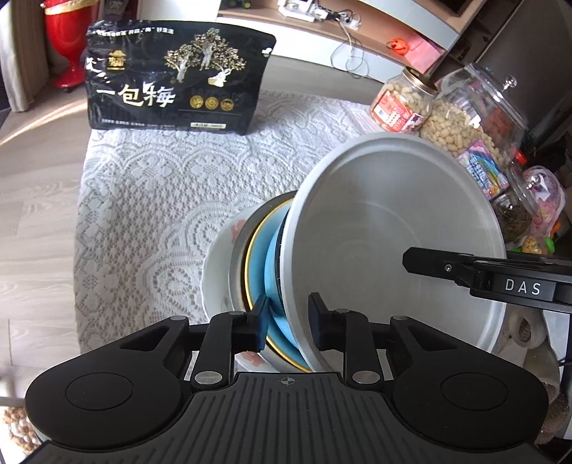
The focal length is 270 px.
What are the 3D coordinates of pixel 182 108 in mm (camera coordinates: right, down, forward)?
(-134, -163, 297)

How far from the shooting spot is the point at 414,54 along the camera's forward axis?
1660mm

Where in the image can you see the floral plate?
[218,264]

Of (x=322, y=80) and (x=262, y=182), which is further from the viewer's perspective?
(x=322, y=80)

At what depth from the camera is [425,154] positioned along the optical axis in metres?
0.138

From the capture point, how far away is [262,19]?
116.6cm

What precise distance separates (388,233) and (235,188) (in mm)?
209

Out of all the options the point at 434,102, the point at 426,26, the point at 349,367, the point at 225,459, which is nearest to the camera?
the point at 225,459

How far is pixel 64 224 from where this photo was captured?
0.571 m

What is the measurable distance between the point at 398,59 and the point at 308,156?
1.940 meters

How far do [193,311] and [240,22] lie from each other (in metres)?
1.587

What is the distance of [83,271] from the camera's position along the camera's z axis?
0.690 ft

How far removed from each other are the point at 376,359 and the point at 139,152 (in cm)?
34.8

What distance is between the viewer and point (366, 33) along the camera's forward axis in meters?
1.624

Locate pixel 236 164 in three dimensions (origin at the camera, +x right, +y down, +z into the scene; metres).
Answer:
(-0.066, -0.093, 0.340)

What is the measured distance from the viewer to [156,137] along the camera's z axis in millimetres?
319

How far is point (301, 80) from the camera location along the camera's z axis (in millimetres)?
1357

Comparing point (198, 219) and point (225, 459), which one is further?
point (198, 219)
